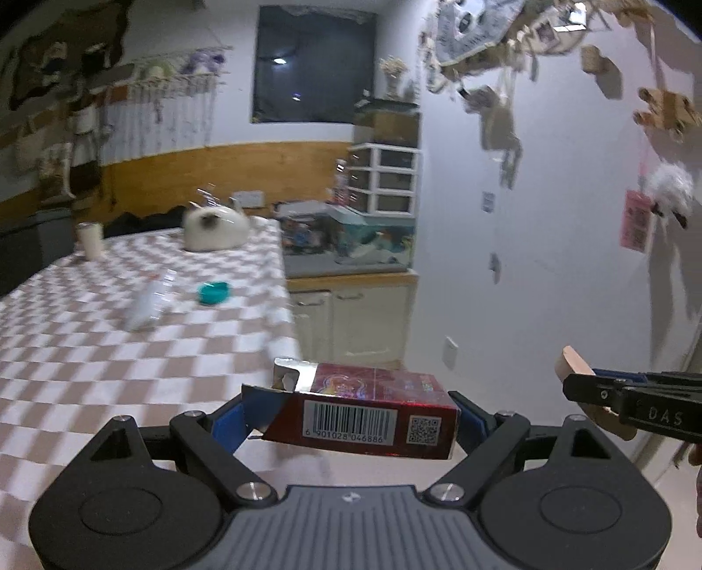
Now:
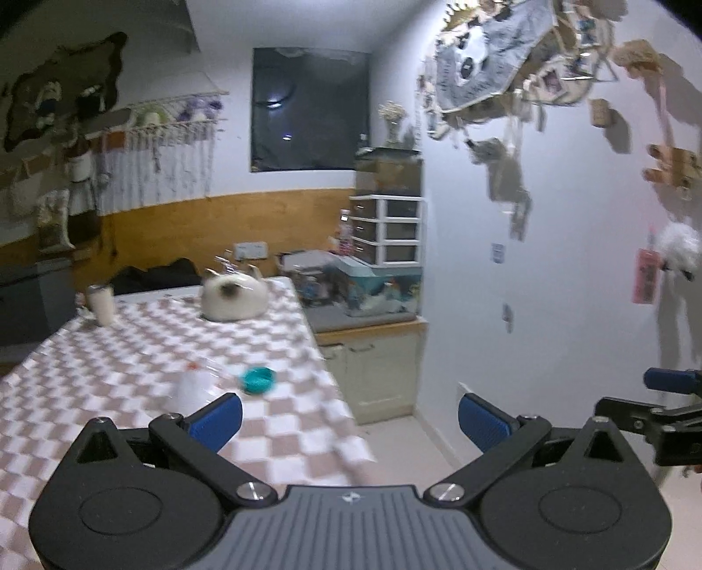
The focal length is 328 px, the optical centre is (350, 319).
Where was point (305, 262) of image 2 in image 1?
[298, 210]
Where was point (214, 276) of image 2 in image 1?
[195, 209]
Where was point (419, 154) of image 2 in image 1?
[418, 107]
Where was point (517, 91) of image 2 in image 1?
[510, 41]
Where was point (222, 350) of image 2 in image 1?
[192, 273]
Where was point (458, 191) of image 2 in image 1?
[452, 142]
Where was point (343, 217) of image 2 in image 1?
[339, 167]
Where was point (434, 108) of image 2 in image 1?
[433, 62]
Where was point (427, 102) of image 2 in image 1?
[426, 57]
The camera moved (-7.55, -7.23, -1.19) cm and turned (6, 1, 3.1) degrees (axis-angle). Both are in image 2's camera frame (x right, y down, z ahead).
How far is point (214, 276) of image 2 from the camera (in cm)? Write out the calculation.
In image 1: (195, 209)
Lens distortion: too large to triangulate
Depth by eye ~ 74.2 cm
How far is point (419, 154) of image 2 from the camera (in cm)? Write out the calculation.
In image 1: (418, 107)
Lens distortion: too large to triangulate
Depth by eye ~ 123.6 cm
